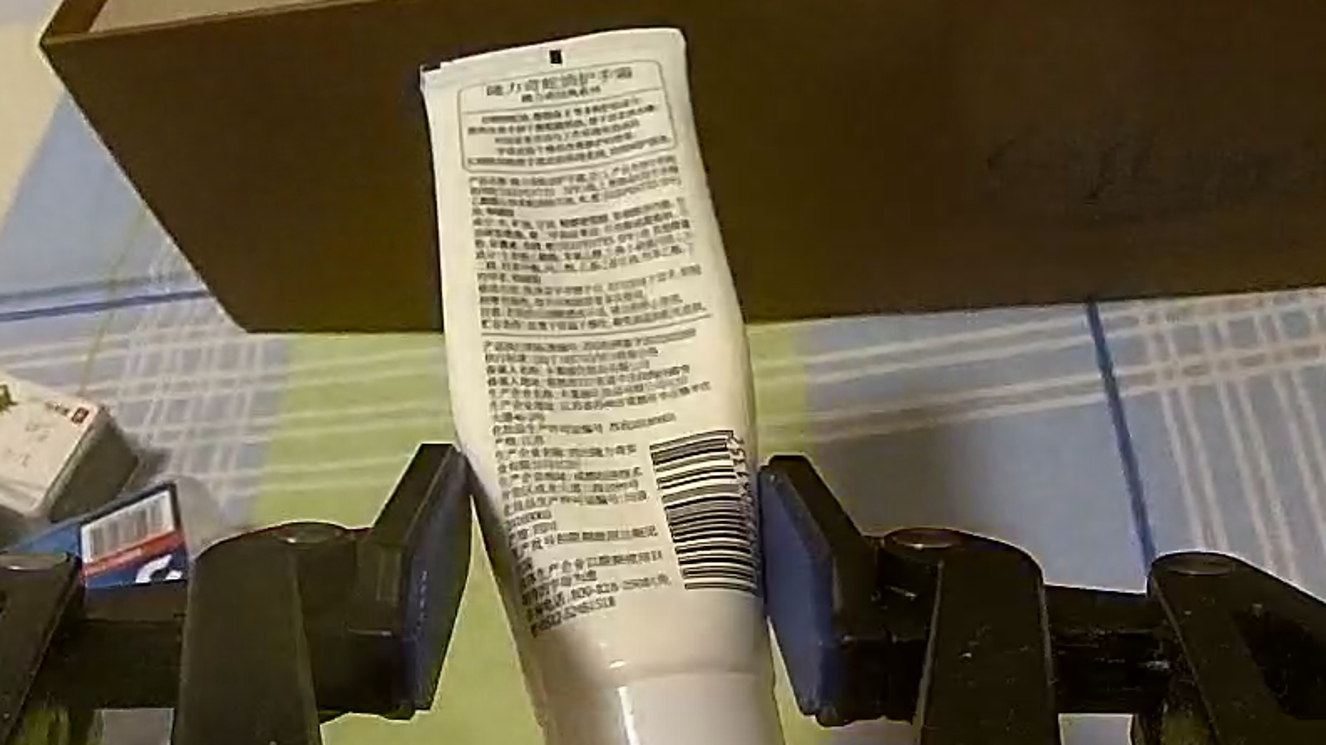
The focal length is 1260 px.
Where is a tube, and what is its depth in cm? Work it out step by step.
Location: (593, 320)
Endpoints: (467, 454), (751, 420)
Size in the image = √((751 − 467)² + (454 − 420)²) = 286 px
Physical size ≈ 3.3 cm
Depth = focal length × physical size / size in the image = 1260 × 3.3 / 286 = 14.5 cm
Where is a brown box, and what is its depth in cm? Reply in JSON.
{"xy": [1234, 77], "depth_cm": 23.8}
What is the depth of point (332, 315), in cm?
35.2
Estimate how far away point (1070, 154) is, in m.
0.262
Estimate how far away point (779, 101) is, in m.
0.262
